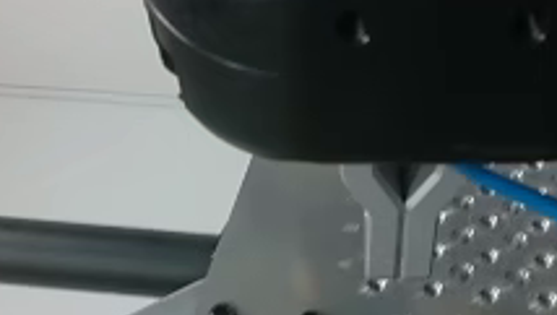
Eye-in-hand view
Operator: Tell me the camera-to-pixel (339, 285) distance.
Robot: About 0.9ft.
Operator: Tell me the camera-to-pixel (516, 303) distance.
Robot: About 0.9ft.
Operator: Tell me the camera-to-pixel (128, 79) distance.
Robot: About 5.3ft.
